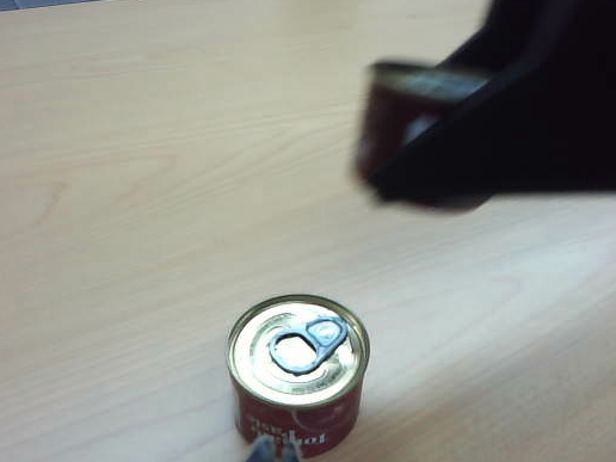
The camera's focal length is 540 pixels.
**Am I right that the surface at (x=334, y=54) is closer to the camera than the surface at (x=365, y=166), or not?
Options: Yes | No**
No

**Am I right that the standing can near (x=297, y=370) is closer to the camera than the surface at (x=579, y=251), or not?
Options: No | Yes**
Yes

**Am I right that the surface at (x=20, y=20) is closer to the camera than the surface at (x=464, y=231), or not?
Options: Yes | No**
No

